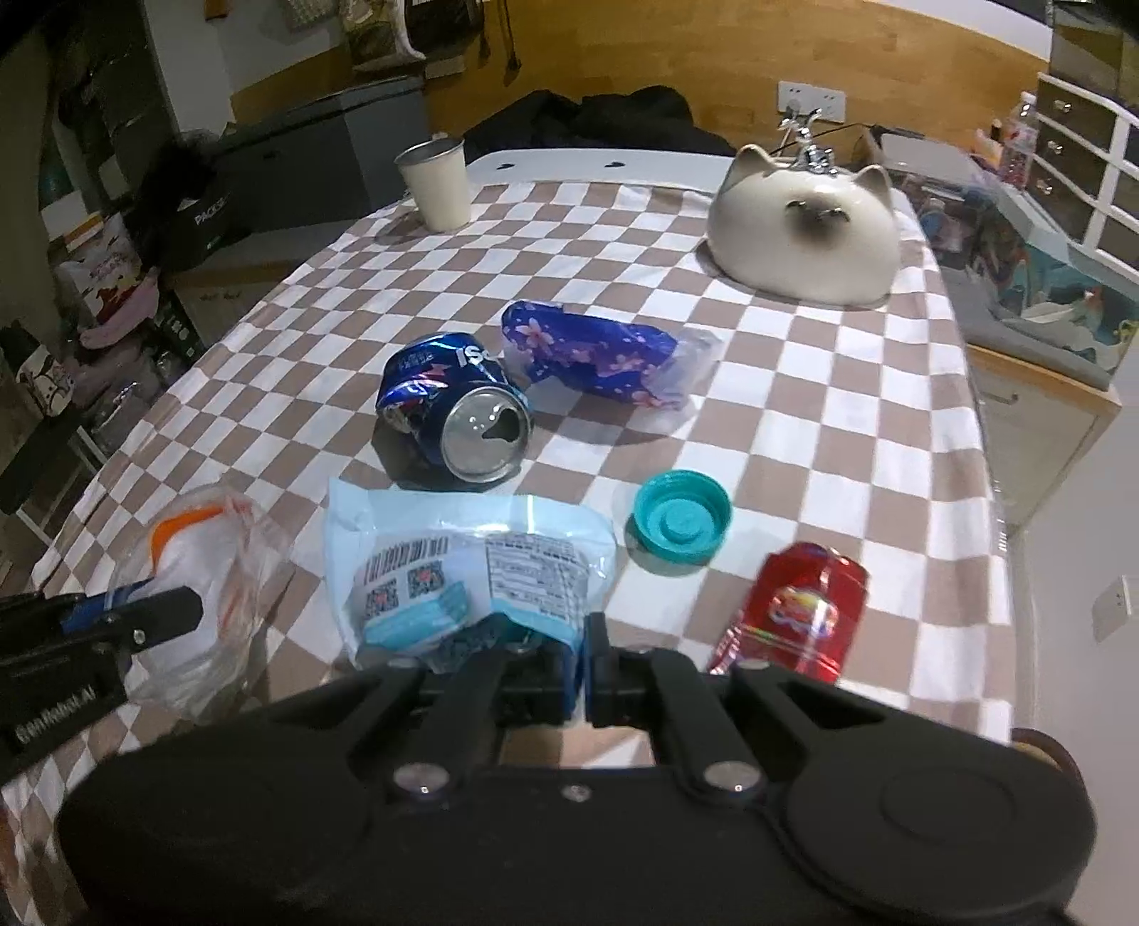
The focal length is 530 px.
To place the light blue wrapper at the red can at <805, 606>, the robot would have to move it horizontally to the right in the image.
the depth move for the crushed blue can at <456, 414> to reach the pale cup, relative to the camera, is farther
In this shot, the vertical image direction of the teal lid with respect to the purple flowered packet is down.
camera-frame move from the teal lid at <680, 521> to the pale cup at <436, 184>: 8.3 inches to the left, 14.0 inches up and 9.1 inches forward
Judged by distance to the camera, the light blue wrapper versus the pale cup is closer.
